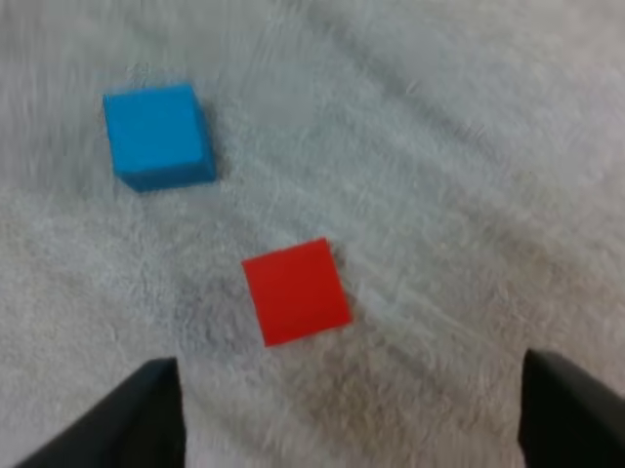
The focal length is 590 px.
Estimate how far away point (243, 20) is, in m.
0.305
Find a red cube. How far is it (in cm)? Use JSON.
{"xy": [295, 291], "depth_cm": 28.1}
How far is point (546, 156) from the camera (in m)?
0.306
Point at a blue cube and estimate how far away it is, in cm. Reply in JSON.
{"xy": [157, 135], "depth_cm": 26.0}
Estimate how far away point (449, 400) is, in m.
0.291
